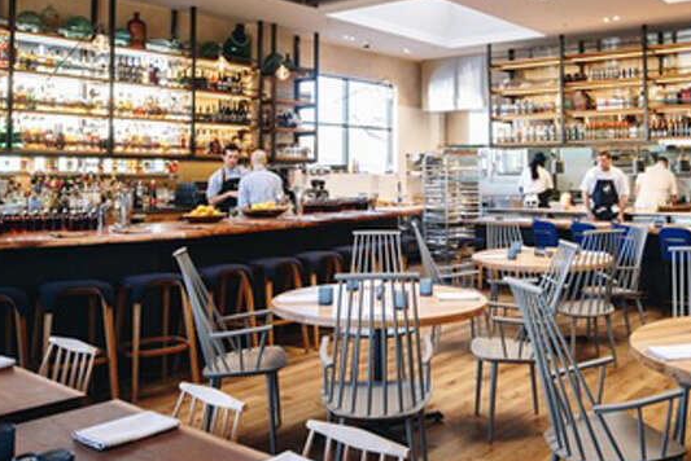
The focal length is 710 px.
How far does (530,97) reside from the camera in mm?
11255

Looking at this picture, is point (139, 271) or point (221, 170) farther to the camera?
point (221, 170)

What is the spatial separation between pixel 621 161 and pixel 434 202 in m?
3.00

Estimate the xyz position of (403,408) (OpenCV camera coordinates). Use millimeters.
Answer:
(276, 777, 3282)

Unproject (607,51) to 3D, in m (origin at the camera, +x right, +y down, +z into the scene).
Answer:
(3.86, -2.64, 9.84)

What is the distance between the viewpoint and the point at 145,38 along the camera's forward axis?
29.5 feet

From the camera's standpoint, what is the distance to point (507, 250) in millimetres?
5982

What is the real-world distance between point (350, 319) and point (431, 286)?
878 mm

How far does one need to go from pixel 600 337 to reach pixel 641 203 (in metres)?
3.21

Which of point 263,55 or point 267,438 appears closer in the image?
point 267,438

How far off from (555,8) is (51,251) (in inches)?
253

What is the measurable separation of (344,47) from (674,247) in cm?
891

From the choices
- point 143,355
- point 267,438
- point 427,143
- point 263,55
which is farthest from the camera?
point 427,143

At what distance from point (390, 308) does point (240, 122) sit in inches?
266

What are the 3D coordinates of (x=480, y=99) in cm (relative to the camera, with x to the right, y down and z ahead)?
(252, -246, 1280)

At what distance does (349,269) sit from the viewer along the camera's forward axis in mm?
6977

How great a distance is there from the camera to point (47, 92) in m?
8.34

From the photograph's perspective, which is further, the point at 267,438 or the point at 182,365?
the point at 182,365

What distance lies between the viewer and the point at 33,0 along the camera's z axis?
8.21m

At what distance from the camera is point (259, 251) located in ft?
21.9

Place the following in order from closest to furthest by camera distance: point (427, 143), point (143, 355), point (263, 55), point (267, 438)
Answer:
point (267, 438) < point (143, 355) < point (263, 55) < point (427, 143)

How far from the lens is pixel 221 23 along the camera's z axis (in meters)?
9.97

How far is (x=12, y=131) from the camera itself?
7.95 m
